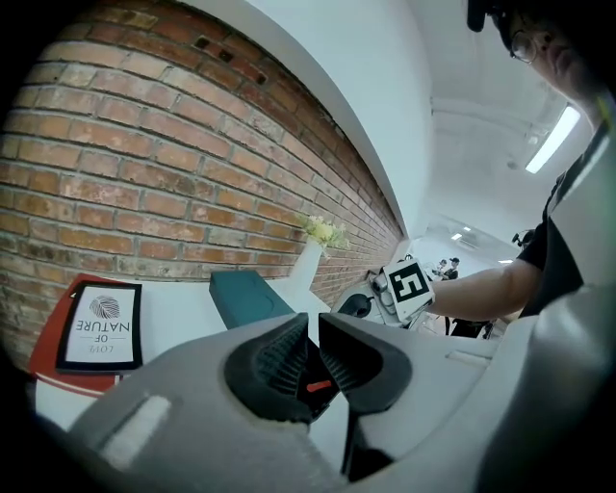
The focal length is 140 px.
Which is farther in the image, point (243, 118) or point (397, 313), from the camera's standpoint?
point (243, 118)

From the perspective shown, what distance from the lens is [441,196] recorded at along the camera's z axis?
6.951 ft

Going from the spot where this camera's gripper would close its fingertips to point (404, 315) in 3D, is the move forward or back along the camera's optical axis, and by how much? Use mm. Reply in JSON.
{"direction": "forward", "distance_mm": 65}

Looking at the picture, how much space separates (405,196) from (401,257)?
189.0 centimetres

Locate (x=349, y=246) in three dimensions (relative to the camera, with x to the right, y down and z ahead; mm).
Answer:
(283, 19, 1012)

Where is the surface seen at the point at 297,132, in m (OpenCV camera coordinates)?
(-0.040, -0.368, 0.412)

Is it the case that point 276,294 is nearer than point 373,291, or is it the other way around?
point 373,291

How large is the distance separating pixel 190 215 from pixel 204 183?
8.9 cm

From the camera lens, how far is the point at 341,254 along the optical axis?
975mm

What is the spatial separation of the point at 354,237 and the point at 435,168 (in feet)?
9.187

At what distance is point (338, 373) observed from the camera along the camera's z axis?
7.3 centimetres

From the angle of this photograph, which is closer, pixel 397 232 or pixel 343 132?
pixel 343 132

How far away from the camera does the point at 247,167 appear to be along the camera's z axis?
14.30 inches

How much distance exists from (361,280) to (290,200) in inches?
56.82

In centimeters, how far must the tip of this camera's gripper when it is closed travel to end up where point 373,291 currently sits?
17.6

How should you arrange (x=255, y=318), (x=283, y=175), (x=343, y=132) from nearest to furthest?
(x=255, y=318)
(x=283, y=175)
(x=343, y=132)

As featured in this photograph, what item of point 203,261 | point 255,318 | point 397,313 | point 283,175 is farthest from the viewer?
point 283,175

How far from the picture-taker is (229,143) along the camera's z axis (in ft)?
0.993

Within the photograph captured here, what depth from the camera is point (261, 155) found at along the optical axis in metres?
0.374

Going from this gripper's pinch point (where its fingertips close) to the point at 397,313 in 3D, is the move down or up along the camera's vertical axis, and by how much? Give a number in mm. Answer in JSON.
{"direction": "down", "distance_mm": 60}

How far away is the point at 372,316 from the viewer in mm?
226

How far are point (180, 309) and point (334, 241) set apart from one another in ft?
1.591

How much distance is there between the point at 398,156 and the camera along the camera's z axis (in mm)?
704

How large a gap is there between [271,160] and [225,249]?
31.1 cm

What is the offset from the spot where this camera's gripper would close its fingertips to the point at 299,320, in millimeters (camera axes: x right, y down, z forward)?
(-15, 0, -16)

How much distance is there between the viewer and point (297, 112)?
37.6cm

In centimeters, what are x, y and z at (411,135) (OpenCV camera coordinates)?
(70.7, -75.5, 75.1)
